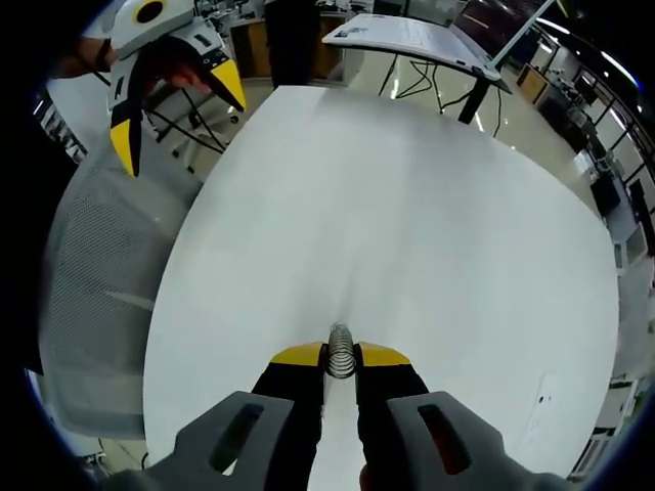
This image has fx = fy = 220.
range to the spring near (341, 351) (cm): 10.7
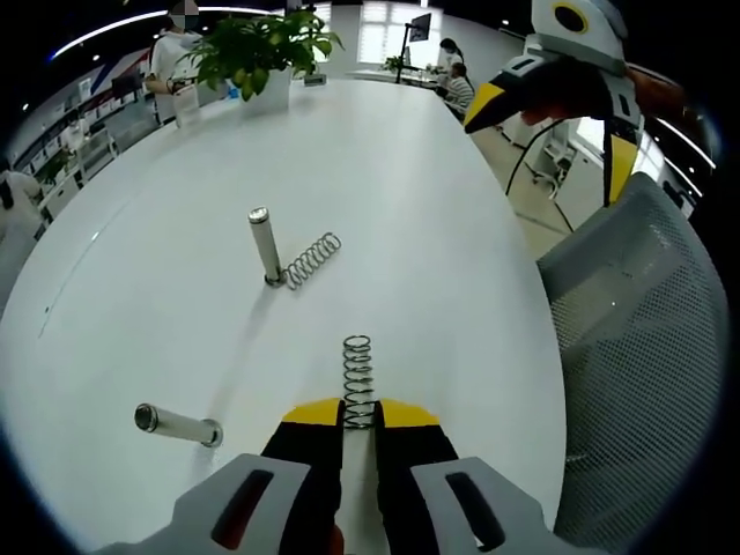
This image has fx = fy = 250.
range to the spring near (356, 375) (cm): 13.0
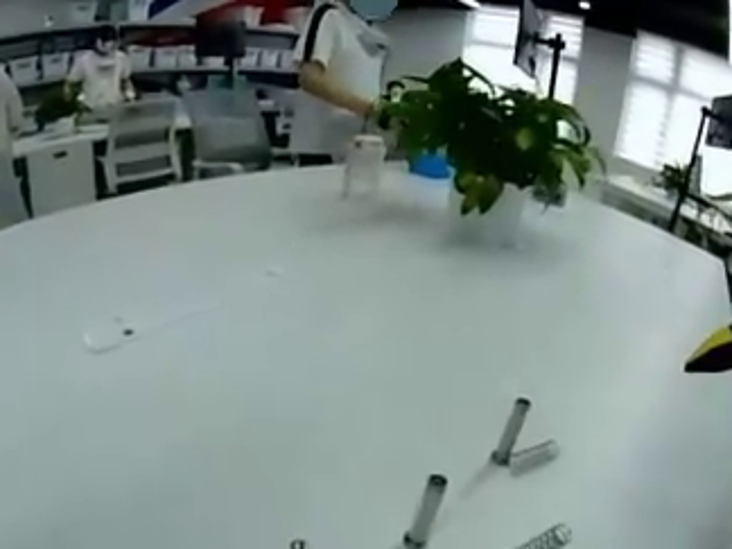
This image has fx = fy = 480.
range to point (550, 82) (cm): 211.6
